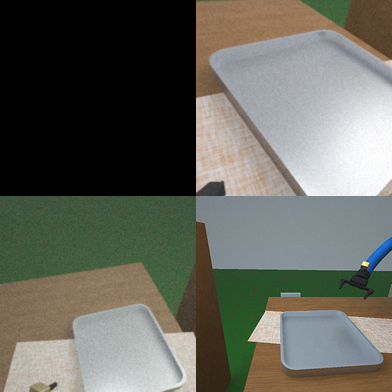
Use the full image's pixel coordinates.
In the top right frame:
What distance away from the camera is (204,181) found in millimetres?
213

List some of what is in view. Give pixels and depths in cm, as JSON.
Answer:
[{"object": "tray", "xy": [328, 115], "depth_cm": 28.6}]

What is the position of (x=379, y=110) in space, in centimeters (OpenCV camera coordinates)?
(13.6, 2.1, 30.2)

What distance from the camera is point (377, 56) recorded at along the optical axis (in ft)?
1.450

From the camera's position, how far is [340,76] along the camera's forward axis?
35.9cm

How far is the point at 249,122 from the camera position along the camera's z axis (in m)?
0.252

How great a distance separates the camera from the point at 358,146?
0.250 m

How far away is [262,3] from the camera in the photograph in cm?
58.7

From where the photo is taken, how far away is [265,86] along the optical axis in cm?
31.9

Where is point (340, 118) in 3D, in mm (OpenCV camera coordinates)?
(68, 30, 283)

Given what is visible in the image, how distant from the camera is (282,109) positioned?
0.946 ft
